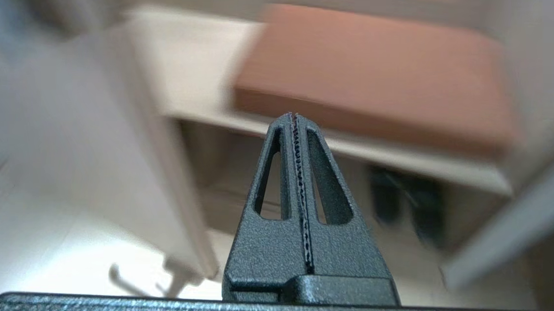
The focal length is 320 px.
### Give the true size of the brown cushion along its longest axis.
Approx. 0.653 m

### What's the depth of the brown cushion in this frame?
Approx. 0.800 m

